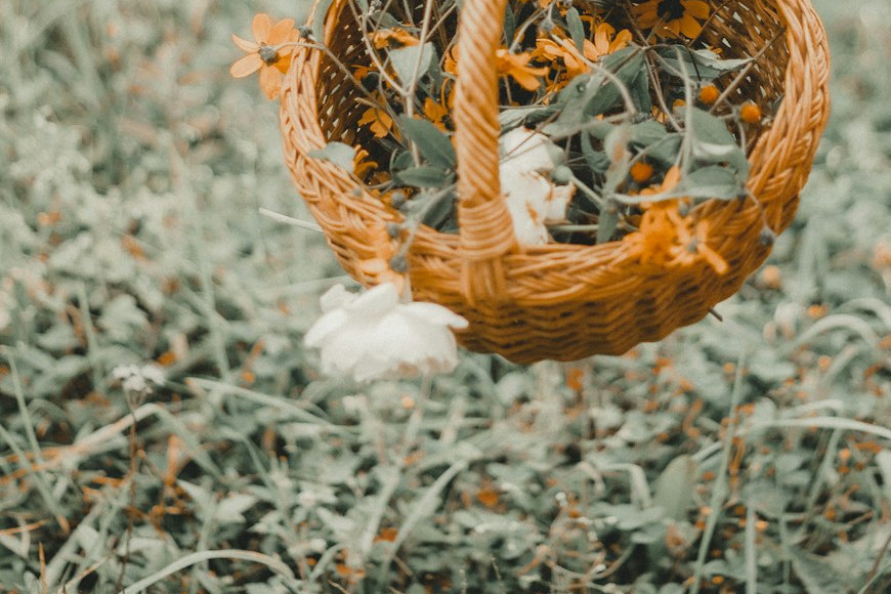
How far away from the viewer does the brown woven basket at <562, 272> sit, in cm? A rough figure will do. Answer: 90 cm.
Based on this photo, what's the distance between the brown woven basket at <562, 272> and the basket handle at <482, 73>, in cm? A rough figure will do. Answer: 10 cm.
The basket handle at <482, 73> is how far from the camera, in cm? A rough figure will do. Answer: 89 cm.
